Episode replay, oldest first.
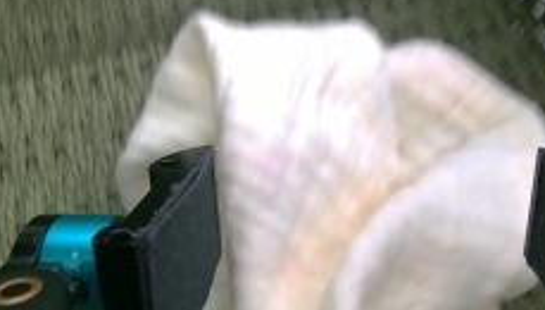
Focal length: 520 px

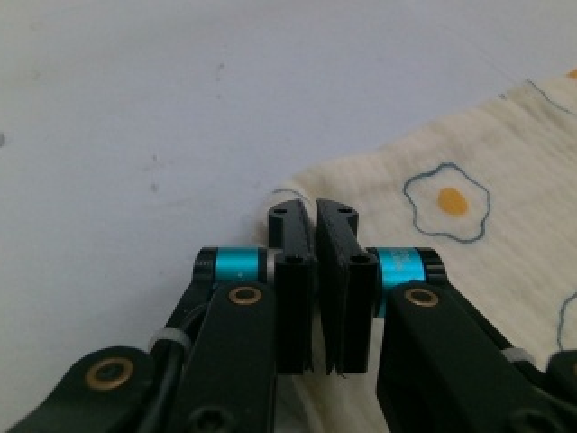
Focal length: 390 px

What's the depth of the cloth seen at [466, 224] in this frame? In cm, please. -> 13 centimeters.
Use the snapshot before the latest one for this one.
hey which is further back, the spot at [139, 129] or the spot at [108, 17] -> The spot at [108, 17].
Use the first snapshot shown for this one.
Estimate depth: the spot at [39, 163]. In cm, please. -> 20 centimeters.
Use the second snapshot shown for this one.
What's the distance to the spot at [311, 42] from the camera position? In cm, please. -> 17 centimeters.
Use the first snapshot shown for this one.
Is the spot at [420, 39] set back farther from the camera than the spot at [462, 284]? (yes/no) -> Yes.
